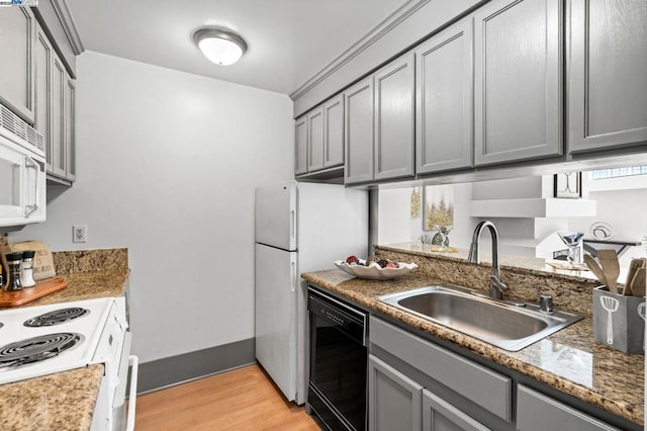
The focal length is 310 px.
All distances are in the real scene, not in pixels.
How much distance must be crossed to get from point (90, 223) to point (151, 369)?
117 centimetres

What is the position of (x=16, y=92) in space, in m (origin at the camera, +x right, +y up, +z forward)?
(-1.22, 0.49, 1.23)

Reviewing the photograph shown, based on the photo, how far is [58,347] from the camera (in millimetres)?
963

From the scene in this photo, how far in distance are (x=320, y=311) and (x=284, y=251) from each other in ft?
1.66

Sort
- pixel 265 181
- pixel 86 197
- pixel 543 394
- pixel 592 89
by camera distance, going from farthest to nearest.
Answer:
pixel 265 181, pixel 86 197, pixel 592 89, pixel 543 394

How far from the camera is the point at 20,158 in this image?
1.16 m

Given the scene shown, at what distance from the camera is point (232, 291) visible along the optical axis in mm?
2650

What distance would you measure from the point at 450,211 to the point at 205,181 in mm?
2359

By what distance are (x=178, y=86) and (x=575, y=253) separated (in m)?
2.89

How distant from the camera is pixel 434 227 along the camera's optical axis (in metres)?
2.73

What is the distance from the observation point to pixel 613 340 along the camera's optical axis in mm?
970

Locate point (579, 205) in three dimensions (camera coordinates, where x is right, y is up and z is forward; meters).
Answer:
(1.99, 0.07, 2.39)

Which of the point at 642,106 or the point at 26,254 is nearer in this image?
the point at 642,106

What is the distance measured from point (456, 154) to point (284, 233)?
1.22m

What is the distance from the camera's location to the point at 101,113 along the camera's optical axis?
220 cm

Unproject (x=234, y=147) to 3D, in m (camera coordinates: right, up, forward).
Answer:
(-0.78, 0.59, 2.67)

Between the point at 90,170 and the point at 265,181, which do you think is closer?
the point at 90,170

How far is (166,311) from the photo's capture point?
2400 millimetres

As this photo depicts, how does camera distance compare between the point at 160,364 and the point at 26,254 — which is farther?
the point at 160,364

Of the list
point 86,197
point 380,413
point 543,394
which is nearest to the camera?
point 543,394

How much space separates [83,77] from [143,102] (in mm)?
375

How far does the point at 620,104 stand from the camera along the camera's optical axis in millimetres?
982

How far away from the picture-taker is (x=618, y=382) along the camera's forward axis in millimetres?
776
